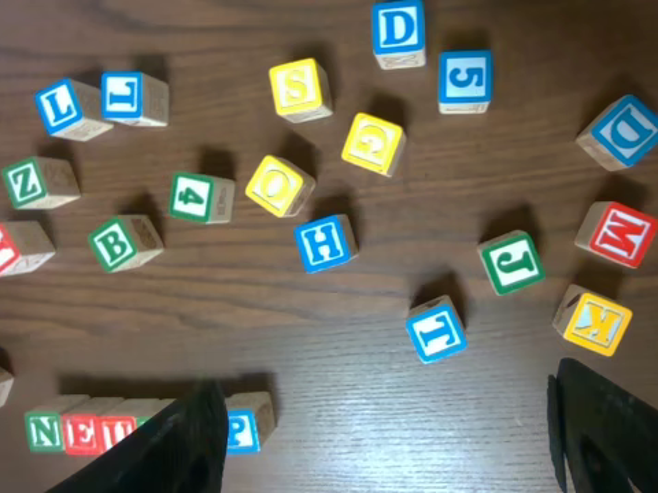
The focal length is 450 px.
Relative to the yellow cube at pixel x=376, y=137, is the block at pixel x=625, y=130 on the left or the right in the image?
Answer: Right
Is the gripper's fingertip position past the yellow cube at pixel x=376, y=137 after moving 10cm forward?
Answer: No
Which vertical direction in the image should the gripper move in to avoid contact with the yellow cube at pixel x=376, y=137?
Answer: Down
